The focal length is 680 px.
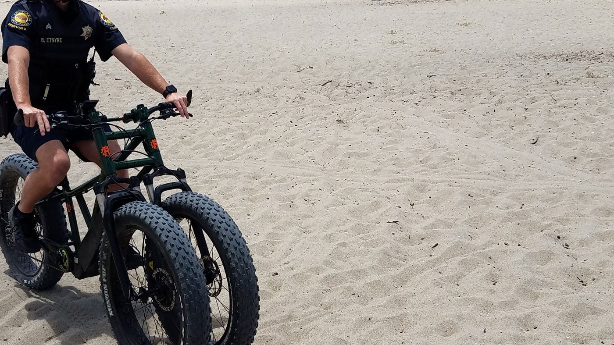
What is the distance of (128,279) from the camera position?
3735mm

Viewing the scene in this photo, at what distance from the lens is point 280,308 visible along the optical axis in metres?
4.59

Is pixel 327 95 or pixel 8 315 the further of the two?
pixel 327 95

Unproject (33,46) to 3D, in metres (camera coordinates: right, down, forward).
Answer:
(-1.68, -0.77, 4.02)

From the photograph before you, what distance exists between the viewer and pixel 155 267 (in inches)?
142

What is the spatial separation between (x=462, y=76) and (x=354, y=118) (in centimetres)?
306

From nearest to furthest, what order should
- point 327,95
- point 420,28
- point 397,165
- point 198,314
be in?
point 198,314, point 397,165, point 327,95, point 420,28

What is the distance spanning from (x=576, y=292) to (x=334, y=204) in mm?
2319

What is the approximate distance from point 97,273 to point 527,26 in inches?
633

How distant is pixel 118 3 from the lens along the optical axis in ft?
116

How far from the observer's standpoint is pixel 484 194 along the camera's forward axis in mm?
6624

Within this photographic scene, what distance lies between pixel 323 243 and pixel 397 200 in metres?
1.16

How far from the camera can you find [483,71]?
1183cm

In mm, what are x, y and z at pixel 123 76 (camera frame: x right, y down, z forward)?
(-3539, -1842, 12769)

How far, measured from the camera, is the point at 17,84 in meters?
3.71

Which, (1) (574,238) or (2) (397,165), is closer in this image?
(1) (574,238)

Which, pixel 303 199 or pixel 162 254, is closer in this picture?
pixel 162 254

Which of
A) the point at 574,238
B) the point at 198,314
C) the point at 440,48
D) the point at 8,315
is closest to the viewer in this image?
the point at 198,314

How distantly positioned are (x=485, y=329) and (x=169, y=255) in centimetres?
215

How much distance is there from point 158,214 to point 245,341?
2.67ft

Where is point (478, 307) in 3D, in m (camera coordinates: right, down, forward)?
(1.12, 0.89, 4.61)

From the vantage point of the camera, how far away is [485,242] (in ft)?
18.3

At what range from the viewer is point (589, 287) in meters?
4.86
